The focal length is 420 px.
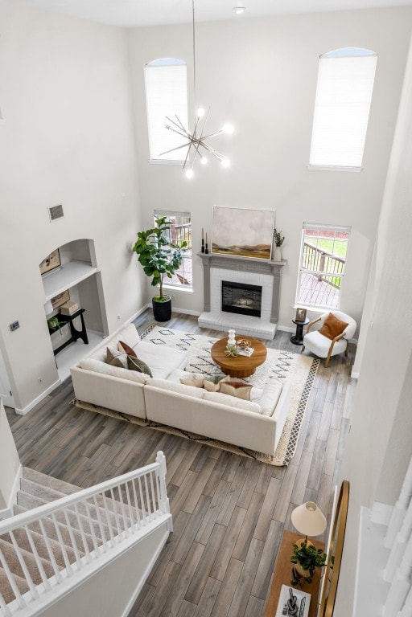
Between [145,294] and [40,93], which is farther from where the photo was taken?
[145,294]

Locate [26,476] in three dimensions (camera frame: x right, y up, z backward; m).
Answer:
(-2.40, -2.25, -5.58)

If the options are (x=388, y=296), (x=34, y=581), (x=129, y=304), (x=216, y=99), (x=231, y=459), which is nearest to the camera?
(x=388, y=296)

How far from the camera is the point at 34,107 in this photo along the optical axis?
19.8ft

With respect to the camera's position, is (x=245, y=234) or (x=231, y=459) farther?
(x=245, y=234)

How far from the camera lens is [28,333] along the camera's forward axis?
6.57 meters

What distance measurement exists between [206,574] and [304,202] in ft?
20.7

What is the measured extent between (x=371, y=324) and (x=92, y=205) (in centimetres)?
574

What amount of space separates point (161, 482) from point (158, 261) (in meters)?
5.26

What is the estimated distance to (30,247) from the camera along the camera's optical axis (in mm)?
6352

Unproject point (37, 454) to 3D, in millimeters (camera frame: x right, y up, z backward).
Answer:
(-2404, -2083, -5965)

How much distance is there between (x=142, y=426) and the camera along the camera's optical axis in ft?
21.3

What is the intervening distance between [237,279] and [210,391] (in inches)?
141

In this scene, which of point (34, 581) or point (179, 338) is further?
point (179, 338)

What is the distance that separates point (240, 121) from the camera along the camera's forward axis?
7.85 meters

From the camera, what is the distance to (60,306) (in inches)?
315

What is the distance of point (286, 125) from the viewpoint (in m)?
7.59

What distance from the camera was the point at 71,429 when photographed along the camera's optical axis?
6449mm

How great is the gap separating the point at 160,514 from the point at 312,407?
10.8ft

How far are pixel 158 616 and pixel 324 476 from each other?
2.66 meters

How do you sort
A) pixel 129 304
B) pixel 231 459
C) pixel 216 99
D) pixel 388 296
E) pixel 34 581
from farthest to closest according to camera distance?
pixel 129 304 → pixel 216 99 → pixel 231 459 → pixel 34 581 → pixel 388 296

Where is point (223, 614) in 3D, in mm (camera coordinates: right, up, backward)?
(170, -3005, -4105)

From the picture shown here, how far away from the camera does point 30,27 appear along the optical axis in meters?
5.75
